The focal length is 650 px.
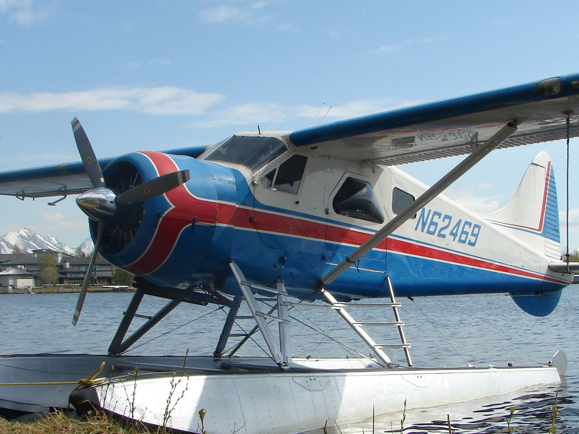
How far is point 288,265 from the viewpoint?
25.7ft

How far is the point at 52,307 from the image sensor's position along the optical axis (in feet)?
160

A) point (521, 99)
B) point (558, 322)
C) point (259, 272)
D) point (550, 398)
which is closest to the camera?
point (521, 99)

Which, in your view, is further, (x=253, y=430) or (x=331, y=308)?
(x=331, y=308)

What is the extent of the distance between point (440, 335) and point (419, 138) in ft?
42.8

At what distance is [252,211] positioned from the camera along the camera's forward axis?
7.37 metres

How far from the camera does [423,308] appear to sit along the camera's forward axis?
40976mm

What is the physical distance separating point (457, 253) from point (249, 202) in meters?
3.77

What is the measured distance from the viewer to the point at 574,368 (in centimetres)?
1253

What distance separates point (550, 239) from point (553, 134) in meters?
4.05

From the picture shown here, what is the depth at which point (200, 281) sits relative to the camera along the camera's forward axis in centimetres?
752

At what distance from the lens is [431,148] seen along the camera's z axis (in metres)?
8.44

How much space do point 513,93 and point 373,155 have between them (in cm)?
231

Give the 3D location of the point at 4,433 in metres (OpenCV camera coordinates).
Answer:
(-2.19, 1.67, 5.10)

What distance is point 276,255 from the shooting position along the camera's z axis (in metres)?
7.68

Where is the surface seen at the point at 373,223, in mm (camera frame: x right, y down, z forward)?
(1108, 85, 8579)

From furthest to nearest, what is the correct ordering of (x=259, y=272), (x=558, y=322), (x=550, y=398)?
(x=558, y=322), (x=550, y=398), (x=259, y=272)

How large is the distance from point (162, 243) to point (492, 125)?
3.89 meters

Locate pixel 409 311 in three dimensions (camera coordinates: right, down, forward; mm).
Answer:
(6941, 5424, 37197)

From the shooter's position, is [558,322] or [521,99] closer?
[521,99]

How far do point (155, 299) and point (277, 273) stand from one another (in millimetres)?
55616

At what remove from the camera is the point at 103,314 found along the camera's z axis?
37540 millimetres

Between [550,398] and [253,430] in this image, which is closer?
[253,430]
